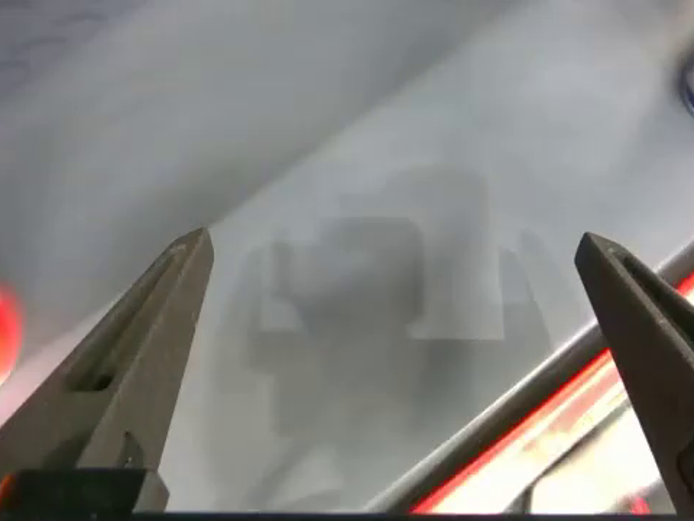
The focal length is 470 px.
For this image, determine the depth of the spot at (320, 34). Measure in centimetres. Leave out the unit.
25.4

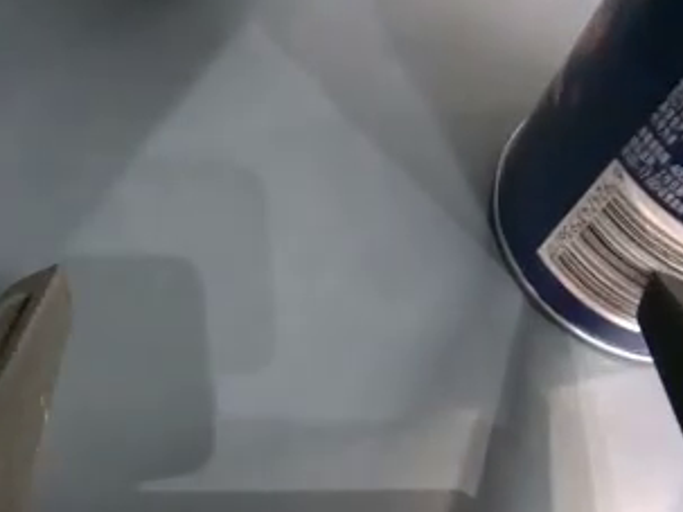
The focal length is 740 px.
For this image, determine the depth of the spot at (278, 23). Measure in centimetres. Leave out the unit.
17.7

